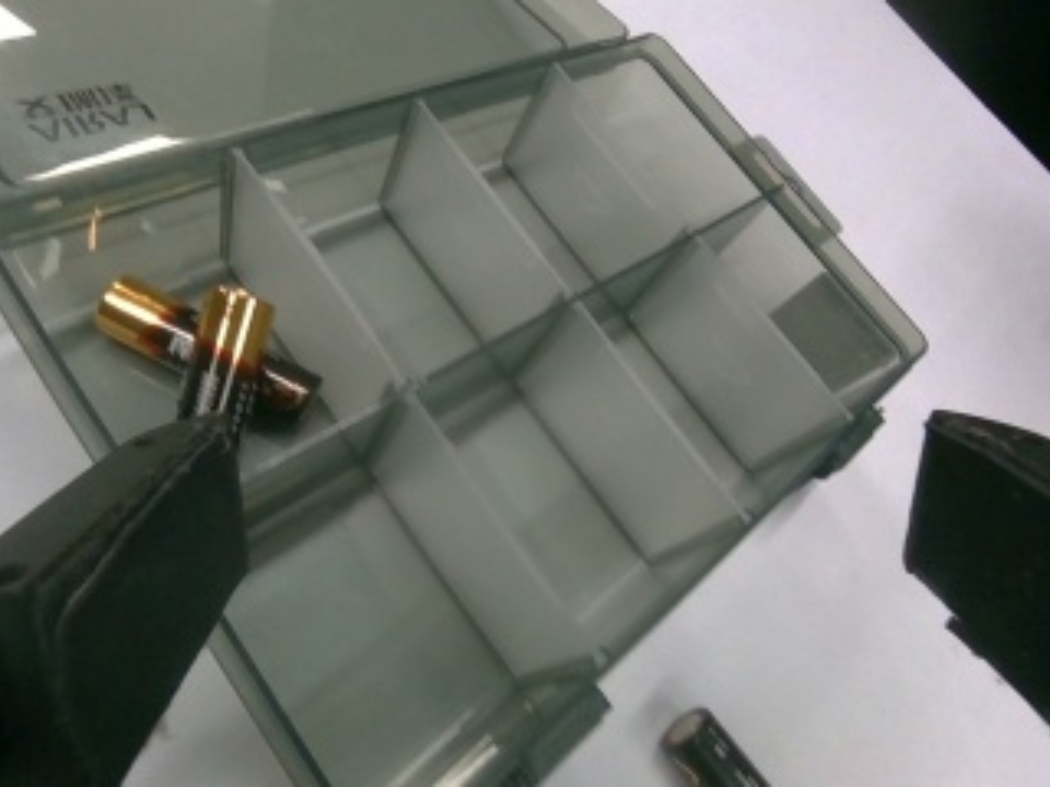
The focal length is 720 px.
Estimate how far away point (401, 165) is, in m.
0.188
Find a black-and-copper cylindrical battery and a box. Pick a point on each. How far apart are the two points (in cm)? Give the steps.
Black-and-copper cylindrical battery: pixel (221, 372), depth ≈ 13.9 cm
Box: pixel (595, 221), depth ≈ 21.4 cm
Difference in the image plane ≈ 9.5 cm
Depth difference = 21.4 − 13.9 = 7.5 cm
Distance = √(difference in the image plane² + depth difference²) = √(9.5² + 7.5²) = 12.1 cm
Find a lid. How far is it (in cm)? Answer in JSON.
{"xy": [27, 90], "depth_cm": 18.1}
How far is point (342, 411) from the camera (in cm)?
16.5
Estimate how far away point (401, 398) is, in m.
0.138
